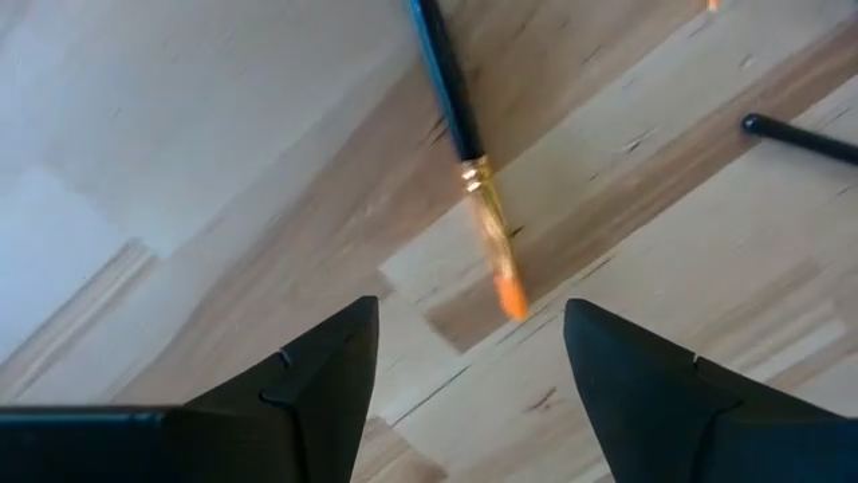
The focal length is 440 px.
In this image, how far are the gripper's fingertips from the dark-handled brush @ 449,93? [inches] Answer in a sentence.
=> It's 2.4 in.
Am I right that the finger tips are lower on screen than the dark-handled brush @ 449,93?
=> Yes.
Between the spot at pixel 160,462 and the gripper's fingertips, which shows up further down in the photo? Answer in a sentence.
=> In the photo, the spot at pixel 160,462 appears further down.
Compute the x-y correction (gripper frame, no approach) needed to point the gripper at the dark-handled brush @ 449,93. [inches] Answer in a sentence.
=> Move 0.2 in to the left and 2.1 in up.
